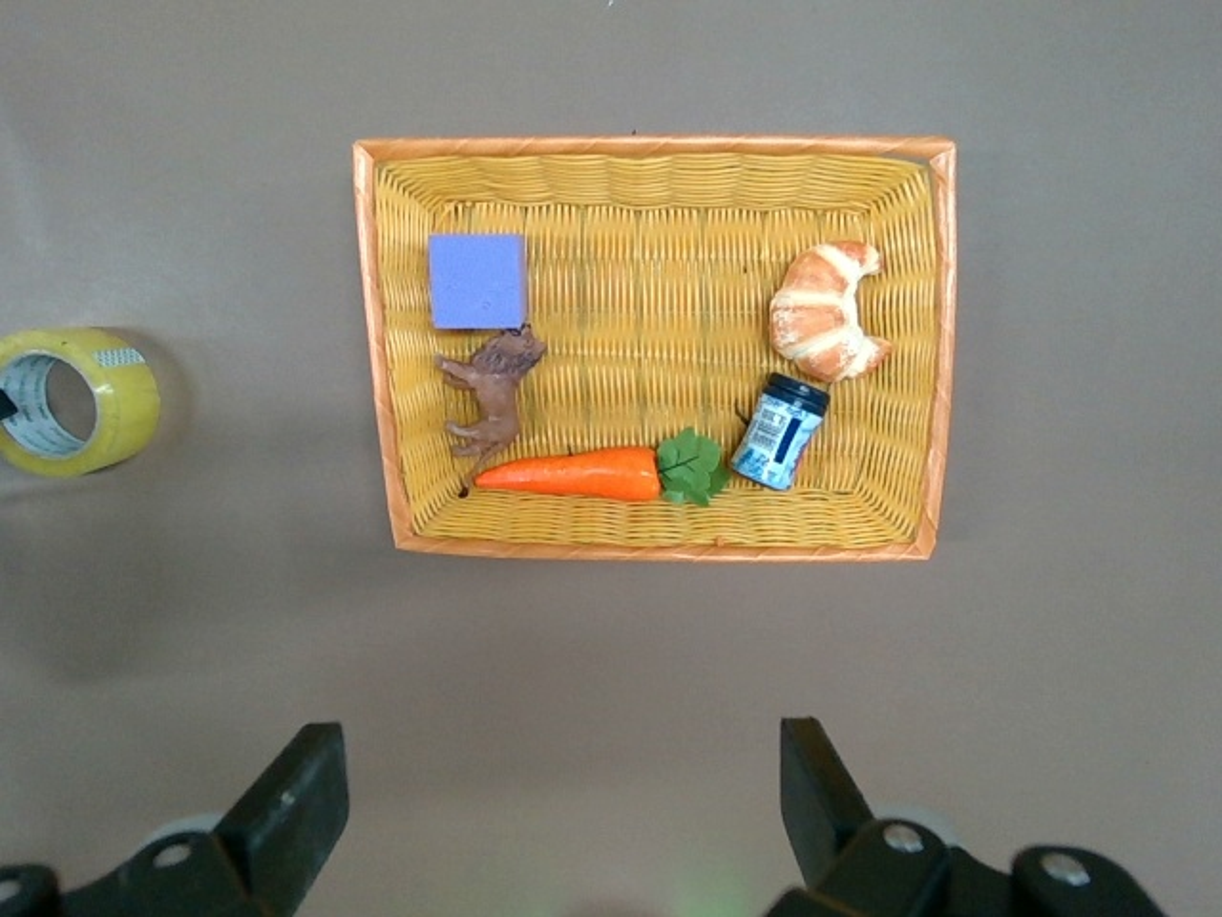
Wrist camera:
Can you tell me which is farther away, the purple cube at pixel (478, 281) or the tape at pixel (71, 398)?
The tape
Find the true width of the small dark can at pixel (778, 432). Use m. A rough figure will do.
Approximately 0.04 m
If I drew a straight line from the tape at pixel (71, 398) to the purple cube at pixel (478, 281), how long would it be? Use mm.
Approximately 364 mm
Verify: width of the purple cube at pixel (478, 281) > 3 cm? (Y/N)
Y
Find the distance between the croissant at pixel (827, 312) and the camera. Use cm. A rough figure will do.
Approximately 50 cm
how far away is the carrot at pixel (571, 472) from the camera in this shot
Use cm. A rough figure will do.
Approximately 56 cm
